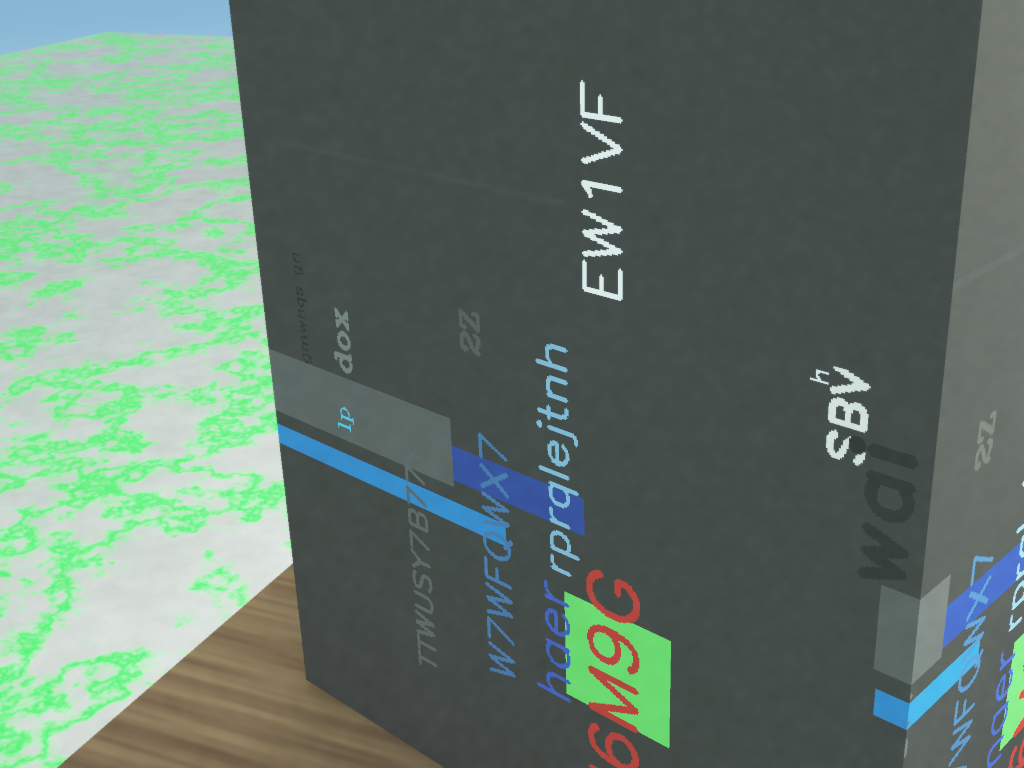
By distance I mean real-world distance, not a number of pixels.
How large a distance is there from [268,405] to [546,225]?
1853 millimetres

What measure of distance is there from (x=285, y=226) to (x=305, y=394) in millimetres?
40

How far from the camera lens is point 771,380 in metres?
0.21

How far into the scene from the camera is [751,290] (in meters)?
0.21

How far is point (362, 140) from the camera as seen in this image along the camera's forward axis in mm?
262

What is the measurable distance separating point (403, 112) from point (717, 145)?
7.3 cm

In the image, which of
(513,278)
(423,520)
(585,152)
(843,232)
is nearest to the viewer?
(843,232)

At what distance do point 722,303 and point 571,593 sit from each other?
76 millimetres

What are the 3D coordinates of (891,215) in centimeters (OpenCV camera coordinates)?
(5.4, -2.4, 18.5)

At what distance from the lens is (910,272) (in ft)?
0.61

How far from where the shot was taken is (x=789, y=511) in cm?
21.5

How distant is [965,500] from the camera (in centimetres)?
20.5

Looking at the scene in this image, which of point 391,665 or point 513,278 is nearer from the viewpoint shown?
point 513,278

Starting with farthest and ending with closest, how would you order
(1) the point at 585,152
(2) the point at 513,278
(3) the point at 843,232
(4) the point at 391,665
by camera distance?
(4) the point at 391,665, (2) the point at 513,278, (1) the point at 585,152, (3) the point at 843,232

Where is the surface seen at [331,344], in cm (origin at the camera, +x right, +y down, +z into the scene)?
(-4.0, -0.9, 29.1)

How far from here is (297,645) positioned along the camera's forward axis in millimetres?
364

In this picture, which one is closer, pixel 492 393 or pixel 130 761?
pixel 492 393

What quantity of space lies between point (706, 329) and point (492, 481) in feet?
0.23

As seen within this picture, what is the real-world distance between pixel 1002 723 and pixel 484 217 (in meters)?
0.14

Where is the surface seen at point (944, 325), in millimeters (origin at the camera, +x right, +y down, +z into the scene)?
(61, -8, 185)

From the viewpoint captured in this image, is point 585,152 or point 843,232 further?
point 585,152

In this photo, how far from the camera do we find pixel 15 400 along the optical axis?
6.877ft

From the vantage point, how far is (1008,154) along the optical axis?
7.26 inches
